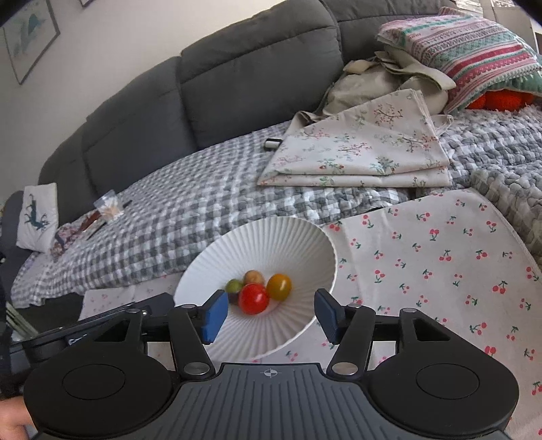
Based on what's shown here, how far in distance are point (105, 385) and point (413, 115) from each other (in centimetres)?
50.3

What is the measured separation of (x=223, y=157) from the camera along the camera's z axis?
66.0 cm

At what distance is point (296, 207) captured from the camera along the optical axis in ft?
1.22

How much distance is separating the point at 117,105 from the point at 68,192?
516 mm

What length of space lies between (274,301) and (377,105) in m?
0.40

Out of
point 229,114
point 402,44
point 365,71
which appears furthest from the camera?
point 229,114

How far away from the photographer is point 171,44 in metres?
0.82

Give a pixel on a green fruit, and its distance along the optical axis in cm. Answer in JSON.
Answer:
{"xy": [233, 285], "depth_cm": 31.3}

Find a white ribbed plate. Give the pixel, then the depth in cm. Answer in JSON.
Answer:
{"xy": [271, 237], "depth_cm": 35.5}

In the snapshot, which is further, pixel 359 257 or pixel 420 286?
pixel 359 257

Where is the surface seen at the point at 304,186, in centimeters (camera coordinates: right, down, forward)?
(4.9, -7.3, 38.5)

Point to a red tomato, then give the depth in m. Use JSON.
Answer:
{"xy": [253, 298], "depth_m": 0.282}

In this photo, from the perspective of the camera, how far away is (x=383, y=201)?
315mm

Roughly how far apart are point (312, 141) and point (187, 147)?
1.853 feet

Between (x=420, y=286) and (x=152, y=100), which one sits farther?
(x=152, y=100)

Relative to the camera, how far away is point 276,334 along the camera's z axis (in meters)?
0.23

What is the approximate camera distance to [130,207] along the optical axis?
63.2 centimetres

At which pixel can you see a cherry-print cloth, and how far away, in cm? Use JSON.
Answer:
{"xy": [440, 253], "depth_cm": 24.3}

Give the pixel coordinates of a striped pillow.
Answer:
(467, 50)

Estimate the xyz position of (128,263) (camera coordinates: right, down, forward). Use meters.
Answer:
(-0.288, 0.058, 0.448)

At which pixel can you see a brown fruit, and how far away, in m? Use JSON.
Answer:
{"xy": [254, 276], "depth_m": 0.315}

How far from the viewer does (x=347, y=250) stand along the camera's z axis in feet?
1.02

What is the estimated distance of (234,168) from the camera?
1.778ft
